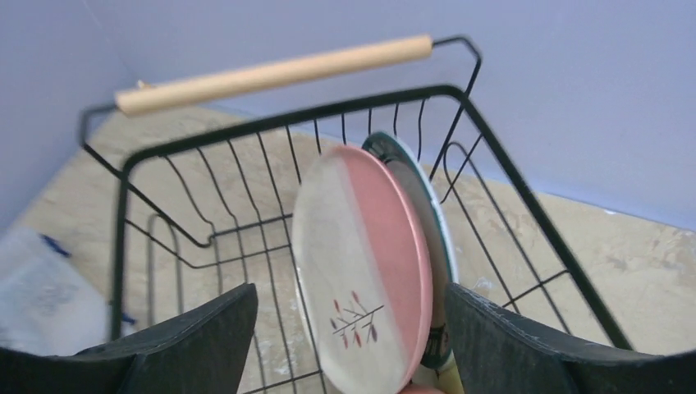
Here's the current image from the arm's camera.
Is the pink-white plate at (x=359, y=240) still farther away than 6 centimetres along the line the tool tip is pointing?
yes
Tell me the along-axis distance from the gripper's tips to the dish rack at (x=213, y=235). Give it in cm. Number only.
20.1
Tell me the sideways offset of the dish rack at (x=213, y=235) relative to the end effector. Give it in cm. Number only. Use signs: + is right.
-16.0
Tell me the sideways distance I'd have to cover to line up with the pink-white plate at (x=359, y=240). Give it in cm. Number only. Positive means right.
0.8
